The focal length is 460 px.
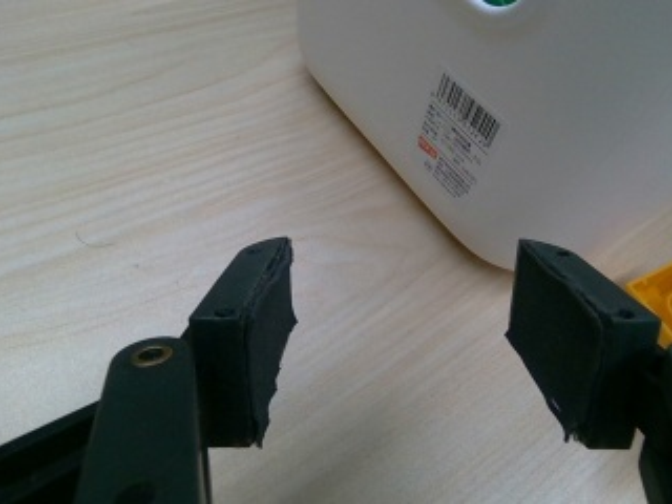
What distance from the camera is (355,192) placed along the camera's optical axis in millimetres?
188

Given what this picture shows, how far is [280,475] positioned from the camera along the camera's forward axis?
128 mm

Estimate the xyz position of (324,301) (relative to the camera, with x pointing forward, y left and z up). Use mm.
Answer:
(159, 4, -17)

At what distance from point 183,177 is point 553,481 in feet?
0.55

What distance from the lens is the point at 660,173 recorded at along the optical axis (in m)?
0.12

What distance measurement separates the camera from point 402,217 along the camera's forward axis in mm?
183

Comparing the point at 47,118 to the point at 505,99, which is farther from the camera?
the point at 47,118

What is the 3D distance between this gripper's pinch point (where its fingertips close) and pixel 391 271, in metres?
0.06

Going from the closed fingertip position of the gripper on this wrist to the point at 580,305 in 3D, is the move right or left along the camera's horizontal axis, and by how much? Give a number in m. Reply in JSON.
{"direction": "right", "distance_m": 0.024}

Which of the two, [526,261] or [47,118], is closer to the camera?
[526,261]

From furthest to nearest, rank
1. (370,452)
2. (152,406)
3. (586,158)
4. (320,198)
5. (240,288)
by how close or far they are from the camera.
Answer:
1. (320,198)
2. (370,452)
3. (586,158)
4. (240,288)
5. (152,406)

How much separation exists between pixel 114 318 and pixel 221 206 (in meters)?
0.06

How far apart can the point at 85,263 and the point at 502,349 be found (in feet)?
0.48

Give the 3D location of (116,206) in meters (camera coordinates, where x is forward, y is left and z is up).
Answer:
(0.173, 0.081, 0.017)

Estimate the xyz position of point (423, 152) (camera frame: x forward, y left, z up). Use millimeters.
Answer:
(155, -30, 34)

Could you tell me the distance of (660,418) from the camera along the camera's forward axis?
6.3 centimetres

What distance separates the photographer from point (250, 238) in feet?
0.56

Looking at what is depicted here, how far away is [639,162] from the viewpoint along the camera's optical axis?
0.372ft

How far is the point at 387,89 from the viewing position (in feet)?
0.52

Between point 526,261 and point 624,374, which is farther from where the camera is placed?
point 526,261

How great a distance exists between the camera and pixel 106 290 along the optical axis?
0.15 m

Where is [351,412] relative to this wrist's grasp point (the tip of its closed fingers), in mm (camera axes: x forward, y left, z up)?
(27, 12, -42)

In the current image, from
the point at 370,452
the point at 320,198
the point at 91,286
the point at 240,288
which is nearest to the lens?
the point at 240,288

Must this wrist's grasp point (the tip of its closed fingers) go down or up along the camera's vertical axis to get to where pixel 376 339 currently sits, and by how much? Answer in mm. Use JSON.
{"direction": "down", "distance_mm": 22}

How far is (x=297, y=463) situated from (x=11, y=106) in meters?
0.18

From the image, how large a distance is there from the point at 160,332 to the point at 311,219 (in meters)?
0.07

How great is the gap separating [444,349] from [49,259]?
0.449 feet
